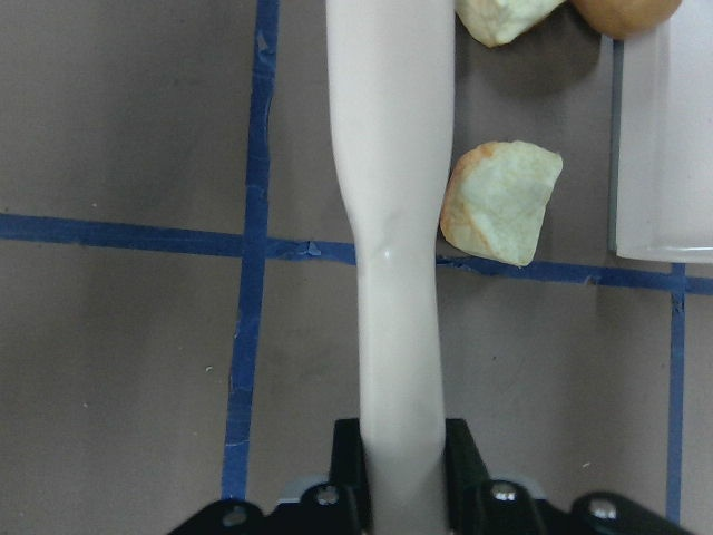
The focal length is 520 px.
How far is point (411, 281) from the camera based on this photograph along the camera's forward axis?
13.9cm

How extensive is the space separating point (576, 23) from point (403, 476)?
0.260 meters

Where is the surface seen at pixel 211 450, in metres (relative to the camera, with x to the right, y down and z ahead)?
(-0.062, 0.076, 0.217)

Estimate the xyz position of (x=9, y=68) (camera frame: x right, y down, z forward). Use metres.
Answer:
(-0.139, -0.080, 0.204)

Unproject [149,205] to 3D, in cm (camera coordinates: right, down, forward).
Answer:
(-8.8, -2.7, 21.6)

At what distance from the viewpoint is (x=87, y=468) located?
203mm

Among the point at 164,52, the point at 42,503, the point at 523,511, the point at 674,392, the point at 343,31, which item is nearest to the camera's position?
the point at 523,511

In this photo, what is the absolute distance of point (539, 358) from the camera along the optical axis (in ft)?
0.863

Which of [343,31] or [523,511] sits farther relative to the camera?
[343,31]

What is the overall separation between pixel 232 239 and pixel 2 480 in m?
0.127

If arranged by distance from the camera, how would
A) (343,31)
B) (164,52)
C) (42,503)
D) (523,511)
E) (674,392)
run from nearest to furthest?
(523,511) < (343,31) < (42,503) < (164,52) < (674,392)

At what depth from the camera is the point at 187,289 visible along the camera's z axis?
0.715 feet

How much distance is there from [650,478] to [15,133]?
345 mm

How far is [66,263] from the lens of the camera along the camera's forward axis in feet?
0.675

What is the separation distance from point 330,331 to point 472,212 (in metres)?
0.083

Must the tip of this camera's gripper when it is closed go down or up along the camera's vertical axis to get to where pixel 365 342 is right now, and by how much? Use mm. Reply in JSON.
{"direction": "up", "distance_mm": 38}

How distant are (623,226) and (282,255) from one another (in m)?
0.185

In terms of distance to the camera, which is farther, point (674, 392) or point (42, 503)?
point (674, 392)

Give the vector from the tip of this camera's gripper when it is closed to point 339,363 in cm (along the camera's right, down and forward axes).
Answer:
(-2.2, -1.5, 7.4)

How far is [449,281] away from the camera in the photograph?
0.825 feet

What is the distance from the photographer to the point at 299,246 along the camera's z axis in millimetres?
232

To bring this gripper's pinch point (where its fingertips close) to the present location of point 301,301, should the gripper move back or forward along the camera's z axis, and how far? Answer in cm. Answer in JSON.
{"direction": "forward", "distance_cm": 7.1}

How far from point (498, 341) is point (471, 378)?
0.023m

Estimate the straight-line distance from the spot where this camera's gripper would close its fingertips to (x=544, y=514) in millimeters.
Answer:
55

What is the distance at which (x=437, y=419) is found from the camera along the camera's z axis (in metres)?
0.137

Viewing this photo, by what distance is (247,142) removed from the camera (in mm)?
229

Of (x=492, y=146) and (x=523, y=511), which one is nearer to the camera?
(x=523, y=511)
